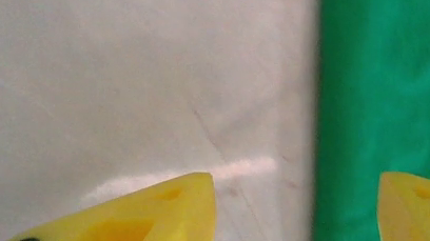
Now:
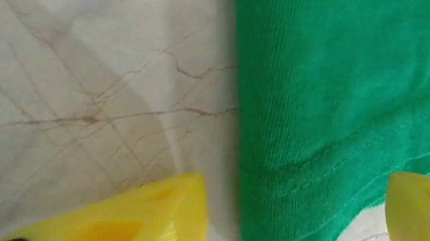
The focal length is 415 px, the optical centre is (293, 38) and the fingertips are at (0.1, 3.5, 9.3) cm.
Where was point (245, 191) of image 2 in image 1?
out of view
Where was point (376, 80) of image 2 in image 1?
[404, 159]
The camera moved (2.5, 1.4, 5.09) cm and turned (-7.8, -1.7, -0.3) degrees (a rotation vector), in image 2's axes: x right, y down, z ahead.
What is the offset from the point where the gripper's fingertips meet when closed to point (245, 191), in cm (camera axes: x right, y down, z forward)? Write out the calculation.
Match in image 1: out of view, so can't triangulate
Depth by eye ≈ 9.8 cm
Right of the camera = (x − centre x) × depth ÷ focal length = (245 − 293) × 9.8 ÷ 415 = -1.1 cm
Down from the camera = (y − centre y) × depth ÷ focal length = (191 − 38) × 9.8 ÷ 415 = 3.6 cm
From the fingertips = (right, down, depth) − fingertips = (-1.1, 3.6, 9.8) − (0.1, 3.5, 9.3) = (-1.2, 0.1, 0.5) cm
If I closed now, would that point be between the fingertips? yes
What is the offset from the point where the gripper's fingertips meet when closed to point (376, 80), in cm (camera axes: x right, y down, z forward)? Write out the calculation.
Match in image 1: (404, 159)
Lens distortion: small
Corrected for the turn = (404, 159) rotated by (7.8, 1.7, 0.3) degrees = (413, 101)
Parallax in x = 413 − 376 = 37 px
Pixels from centre = 413 − 293 = 120 px
Depth = (focal length × move right − pixels from centre × move ahead) ÷ parallax = (415 × 2.5 − 120 × 5.09) ÷ 37 = (1037.5 − 610.8) ÷ 37 = 426.7 ÷ 37 = 11.5 cm
Right of the camera = (x − centre x) × depth ÷ focal length = (376 − 293) × 11.5 ÷ 415 = 2.3 cm
Down from the camera = (y − centre y) × depth ÷ focal length = (80 − 38) × 11.5 ÷ 415 = 1.2 cm
From the fingertips = (right, down, depth) − fingertips = (2.3, 1.2, 11.5) − (0.1, 3.5, 9.3) = (2.2, -2.3, 2.2) cm
If I closed now, would that point be between the fingertips? no
